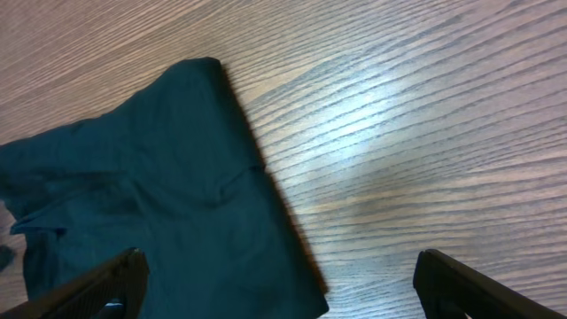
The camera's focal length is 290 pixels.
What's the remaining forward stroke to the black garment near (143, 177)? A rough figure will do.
19 cm
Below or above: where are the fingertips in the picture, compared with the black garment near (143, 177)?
below
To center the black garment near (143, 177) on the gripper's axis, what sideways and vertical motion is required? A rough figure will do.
14 cm to the left, 7 cm down
